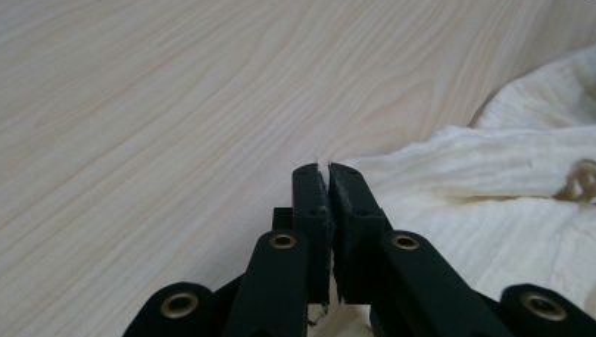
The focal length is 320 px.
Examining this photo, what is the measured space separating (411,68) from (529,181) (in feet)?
0.367

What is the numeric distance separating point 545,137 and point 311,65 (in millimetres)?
156

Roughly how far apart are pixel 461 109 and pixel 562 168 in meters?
0.067

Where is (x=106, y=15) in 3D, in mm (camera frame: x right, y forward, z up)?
(-159, 261, 127)

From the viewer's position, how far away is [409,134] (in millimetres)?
206

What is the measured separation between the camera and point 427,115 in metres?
0.215

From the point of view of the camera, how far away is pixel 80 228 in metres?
0.162

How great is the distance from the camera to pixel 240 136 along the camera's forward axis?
7.83 inches

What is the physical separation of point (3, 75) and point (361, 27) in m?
0.268

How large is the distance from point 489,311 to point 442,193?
0.139 meters

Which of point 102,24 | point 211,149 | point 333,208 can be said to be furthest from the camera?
point 102,24

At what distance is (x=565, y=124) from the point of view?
0.697 feet

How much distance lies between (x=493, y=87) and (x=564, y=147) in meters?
0.068

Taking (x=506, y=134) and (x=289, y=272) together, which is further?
(x=506, y=134)

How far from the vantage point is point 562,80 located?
9.06 inches

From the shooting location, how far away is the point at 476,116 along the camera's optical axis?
217 millimetres

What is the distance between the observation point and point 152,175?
0.592 feet

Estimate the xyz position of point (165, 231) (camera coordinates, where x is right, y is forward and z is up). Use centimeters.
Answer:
(-6.8, 16.3, -3.3)

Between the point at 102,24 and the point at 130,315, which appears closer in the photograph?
the point at 130,315

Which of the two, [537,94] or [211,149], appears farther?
[537,94]

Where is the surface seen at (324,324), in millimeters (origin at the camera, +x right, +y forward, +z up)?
(12, 141, -69)

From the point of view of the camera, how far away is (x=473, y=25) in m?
0.275

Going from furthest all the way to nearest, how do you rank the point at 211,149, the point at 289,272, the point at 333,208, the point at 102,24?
1. the point at 102,24
2. the point at 211,149
3. the point at 333,208
4. the point at 289,272
